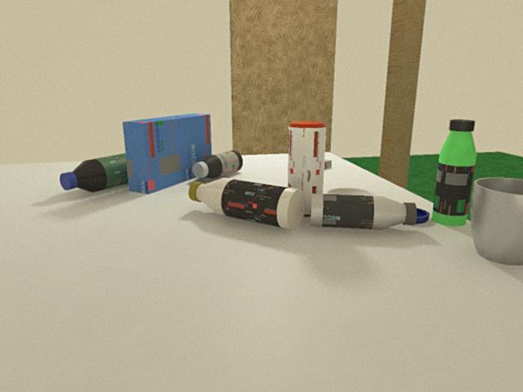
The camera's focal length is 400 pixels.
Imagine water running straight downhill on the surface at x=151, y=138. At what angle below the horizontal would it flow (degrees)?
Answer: 90°.
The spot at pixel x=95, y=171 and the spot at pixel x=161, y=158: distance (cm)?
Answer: 11 cm.
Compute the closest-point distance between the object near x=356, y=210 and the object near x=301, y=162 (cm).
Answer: 1 cm.
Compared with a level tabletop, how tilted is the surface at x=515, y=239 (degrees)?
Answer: 80°.
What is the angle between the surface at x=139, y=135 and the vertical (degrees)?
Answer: 0°.
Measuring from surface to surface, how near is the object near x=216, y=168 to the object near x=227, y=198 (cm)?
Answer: 14 cm.
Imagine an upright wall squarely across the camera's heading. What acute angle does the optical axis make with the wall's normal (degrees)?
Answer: 16°.
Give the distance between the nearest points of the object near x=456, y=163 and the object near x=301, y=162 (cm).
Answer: 15 cm.
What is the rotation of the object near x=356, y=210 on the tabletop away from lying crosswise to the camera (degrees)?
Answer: 8°.
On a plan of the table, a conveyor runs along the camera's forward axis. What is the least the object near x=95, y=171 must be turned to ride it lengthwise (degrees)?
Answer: 33°.
